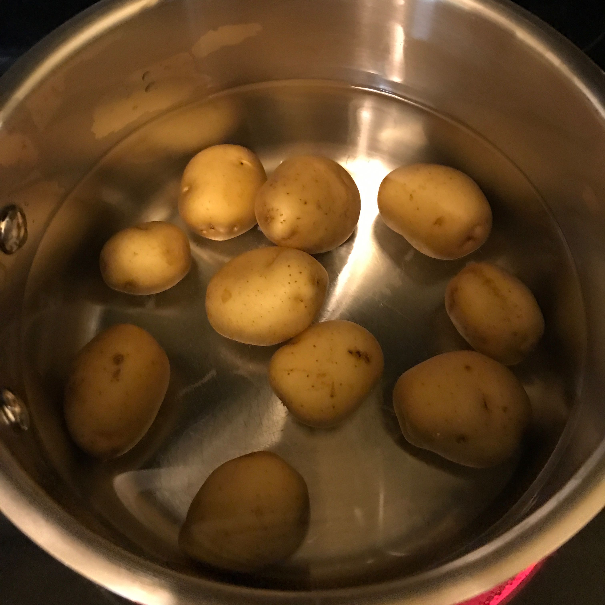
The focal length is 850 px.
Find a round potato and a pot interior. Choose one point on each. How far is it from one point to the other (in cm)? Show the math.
Round potato: pixel (463, 408), depth ≈ 29.5 cm
Pot interior: pixel (230, 376), depth ≈ 34.3 cm
Gap across the image ≈ 8.6 cm
Depth gap = 34.3 − 29.5 = 4.8 cm
Straight-line distance = √(gap across the image² + depth gap²) = √(8.6² + 4.8²) = 9.8 cm
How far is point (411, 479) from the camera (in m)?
0.326
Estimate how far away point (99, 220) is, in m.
0.354
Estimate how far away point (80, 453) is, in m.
0.313
